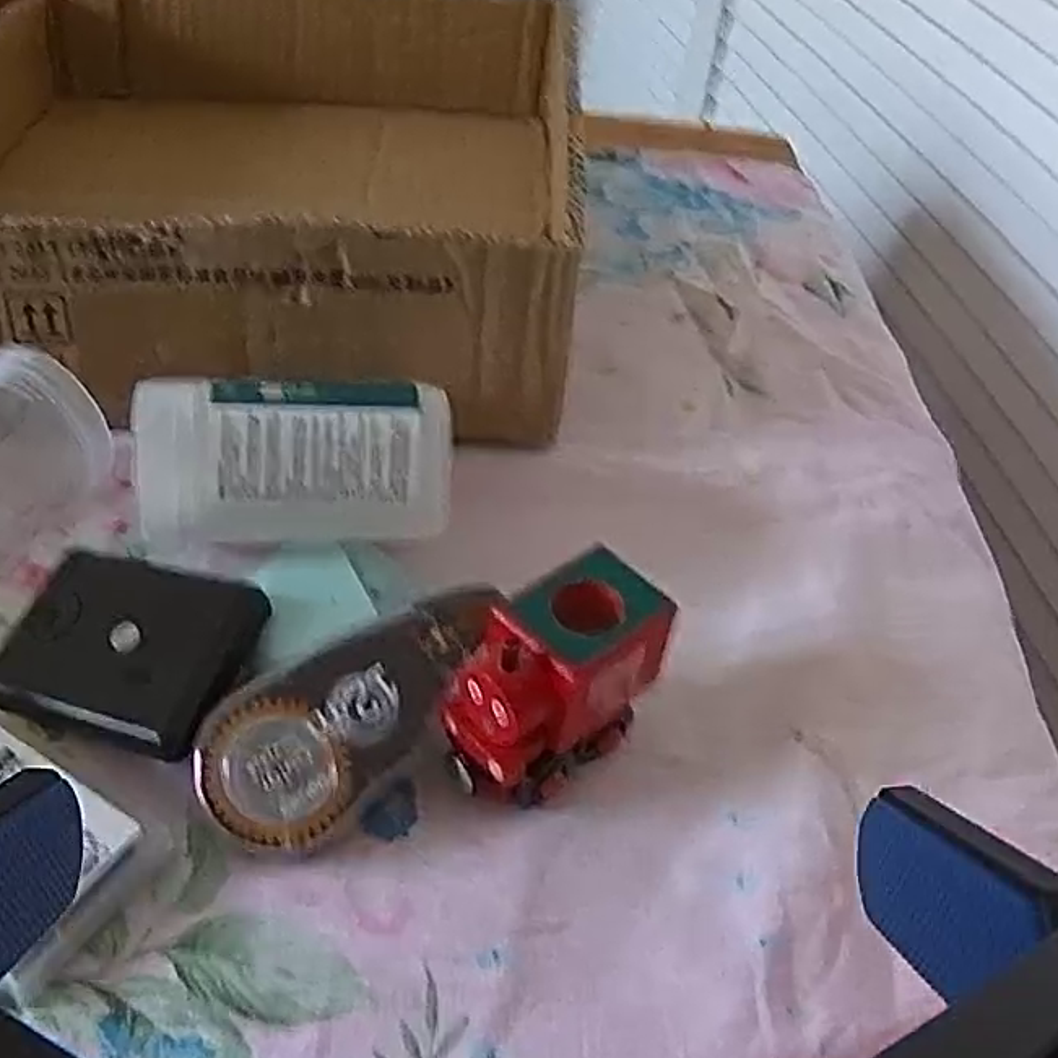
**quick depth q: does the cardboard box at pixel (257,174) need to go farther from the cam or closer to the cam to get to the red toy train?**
closer

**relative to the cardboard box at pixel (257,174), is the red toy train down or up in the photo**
down

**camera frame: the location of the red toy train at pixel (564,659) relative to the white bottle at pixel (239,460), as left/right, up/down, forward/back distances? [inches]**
right by 3.1 in; down by 1.8 in; back by 1.6 in

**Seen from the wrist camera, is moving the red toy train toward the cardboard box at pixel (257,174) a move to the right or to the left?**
left

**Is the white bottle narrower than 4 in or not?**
yes

